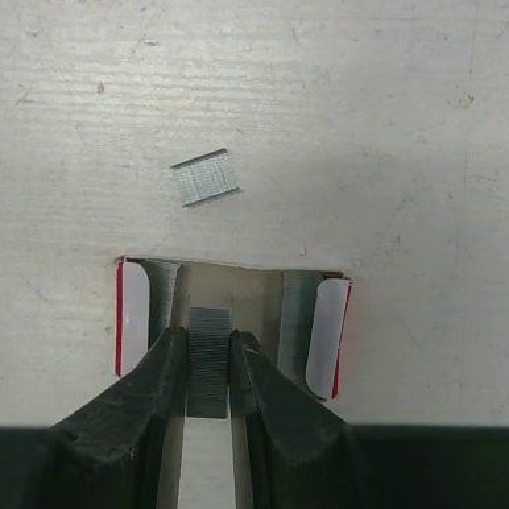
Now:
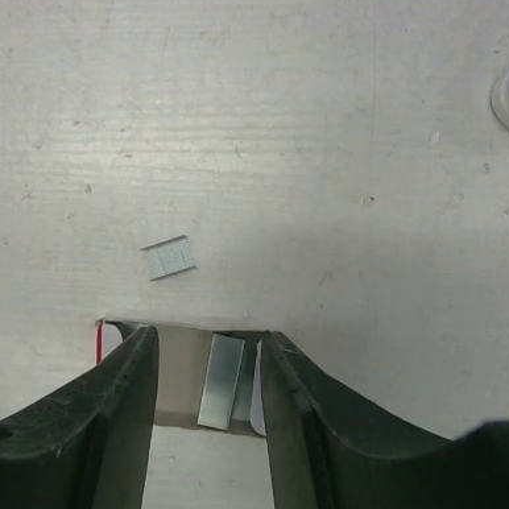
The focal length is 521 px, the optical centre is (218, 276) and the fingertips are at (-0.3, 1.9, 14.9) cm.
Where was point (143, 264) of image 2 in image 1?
[172, 187]
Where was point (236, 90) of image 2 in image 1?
out of view
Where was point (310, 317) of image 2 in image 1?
[383, 252]
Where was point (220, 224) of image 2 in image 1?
[272, 134]
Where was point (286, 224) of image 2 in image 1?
[357, 134]
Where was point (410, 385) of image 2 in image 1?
[504, 336]
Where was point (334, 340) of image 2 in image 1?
[412, 281]
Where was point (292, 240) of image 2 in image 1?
[363, 155]
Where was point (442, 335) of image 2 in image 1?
out of view
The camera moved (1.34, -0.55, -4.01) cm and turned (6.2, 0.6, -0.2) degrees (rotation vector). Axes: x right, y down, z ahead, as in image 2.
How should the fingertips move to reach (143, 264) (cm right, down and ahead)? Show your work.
In image 1: (172, 187)
Lens distortion: small
Corrected for the turn = (172, 187) rotated by (-6.2, -0.6, 0.2) degrees = (167, 244)
Disparity in x = 167 − 143 = 24 px
Pixels from centre = 167 − 218 = -51 px
Depth = (focal length × move right − pixels from centre × move ahead) / disparity = (521 × 1.34 − (-51) × (-4.01)) / 24 = (698.14 − 204.51) / 24 = 493.63 / 24 = 20.6 cm
Right of the camera = (x − centre x) × depth / focal length = (143 − 218) × 20.6 / 521 = -3.0 cm
Down from the camera = (y − centre y) × depth / focal length = (264 − 276) × 20.6 / 521 = -0.5 cm
From the fingertips = (right, down, depth) − fingertips = (-3.0, -0.5, 20.6) − (-0.3, 1.9, 14.9) = (-2.7, -2.4, 5.7) cm
If I closed now, would that point be between the fingertips? no
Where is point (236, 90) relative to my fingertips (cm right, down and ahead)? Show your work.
In image 1: out of view, so can't triangulate
Depth ≈ 19.0 cm
Right of the camera = (x − centre x) × depth / focal length = (236 − 218) × 19.0 / 521 = 0.7 cm
Down from the camera = (y − centre y) × depth / focal length = (90 − 276) × 19.0 / 521 = -6.8 cm
From the fingertips = (right, down, depth) − fingertips = (0.7, -6.8, 19.0) − (-0.3, 1.9, 14.9) = (1.0, -8.7, 4.1) cm
If I closed now, would that point be between the fingertips? no
